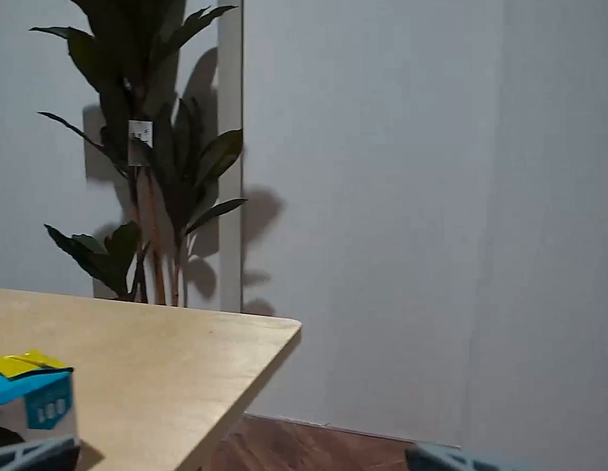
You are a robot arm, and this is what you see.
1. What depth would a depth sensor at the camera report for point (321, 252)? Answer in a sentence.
That's 1.73 m.
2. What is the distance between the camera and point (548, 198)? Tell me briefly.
Looks like 1.36 m.
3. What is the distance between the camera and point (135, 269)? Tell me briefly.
Maybe 1.60 m.
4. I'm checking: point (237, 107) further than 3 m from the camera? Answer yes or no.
no
